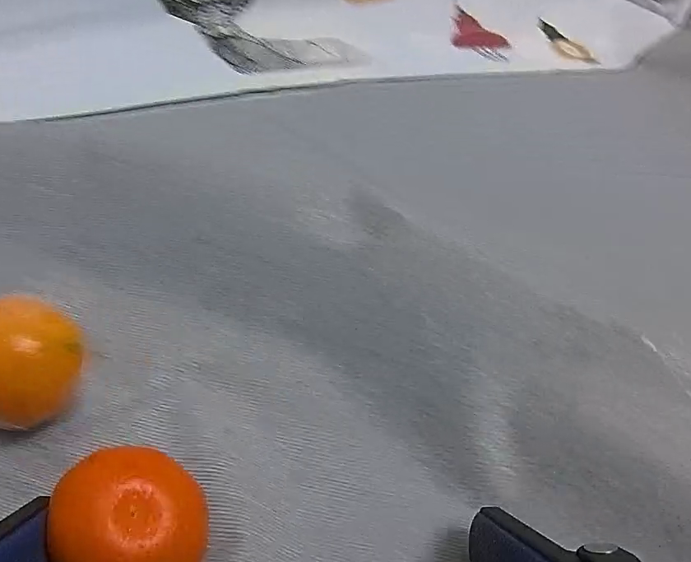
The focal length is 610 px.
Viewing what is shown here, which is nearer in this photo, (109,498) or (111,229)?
(109,498)

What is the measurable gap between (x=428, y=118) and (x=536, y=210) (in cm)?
11.5

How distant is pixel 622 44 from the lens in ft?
2.110

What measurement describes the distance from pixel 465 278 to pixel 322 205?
58 millimetres

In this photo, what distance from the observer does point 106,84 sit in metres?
0.330

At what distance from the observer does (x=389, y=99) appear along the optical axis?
380 millimetres

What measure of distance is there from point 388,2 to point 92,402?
0.470 m

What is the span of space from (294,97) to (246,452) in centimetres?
26.0

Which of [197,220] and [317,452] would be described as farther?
[197,220]

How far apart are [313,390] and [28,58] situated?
0.311 meters

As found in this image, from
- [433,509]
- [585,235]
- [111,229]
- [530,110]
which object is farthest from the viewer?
[530,110]

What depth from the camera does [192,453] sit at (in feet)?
0.475

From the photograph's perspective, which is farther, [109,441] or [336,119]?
[336,119]

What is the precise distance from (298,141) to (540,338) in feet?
0.535

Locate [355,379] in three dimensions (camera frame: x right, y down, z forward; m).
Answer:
(0.003, 0.027, 0.169)

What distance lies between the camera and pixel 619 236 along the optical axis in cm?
26.6

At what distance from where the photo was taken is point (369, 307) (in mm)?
187

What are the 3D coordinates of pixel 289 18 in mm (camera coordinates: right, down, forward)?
(-39, -210, 458)

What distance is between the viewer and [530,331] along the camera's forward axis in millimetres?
187

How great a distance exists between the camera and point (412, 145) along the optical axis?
12.62 inches

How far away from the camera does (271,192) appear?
0.744 ft

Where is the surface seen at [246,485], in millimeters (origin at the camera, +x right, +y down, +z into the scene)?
(-23, 48, 140)

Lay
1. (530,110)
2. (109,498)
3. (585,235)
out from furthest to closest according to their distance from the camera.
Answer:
(530,110), (585,235), (109,498)
